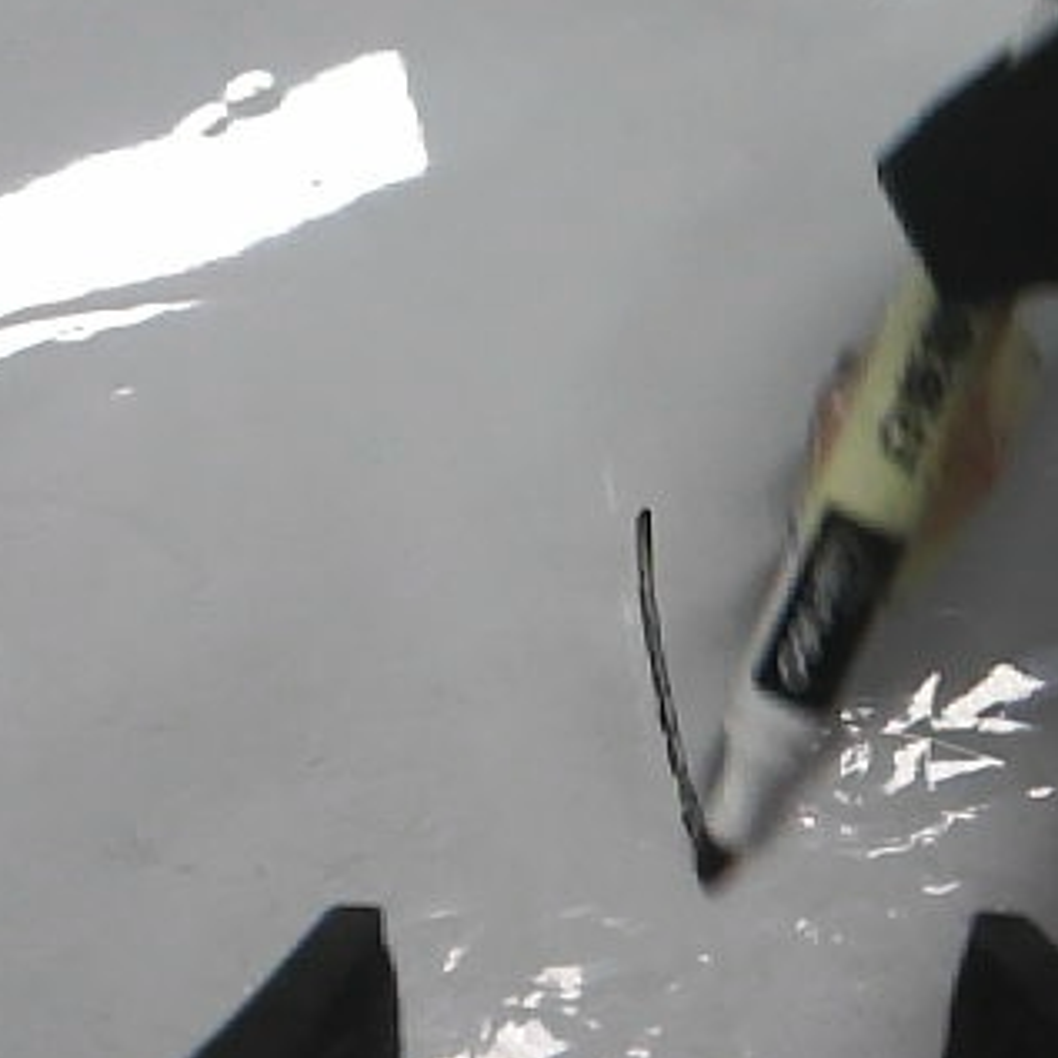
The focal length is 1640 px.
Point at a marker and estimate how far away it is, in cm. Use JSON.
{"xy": [932, 355], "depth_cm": 21.5}
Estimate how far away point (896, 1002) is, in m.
0.245
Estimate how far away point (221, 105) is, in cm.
24.1
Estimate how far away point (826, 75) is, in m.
0.294
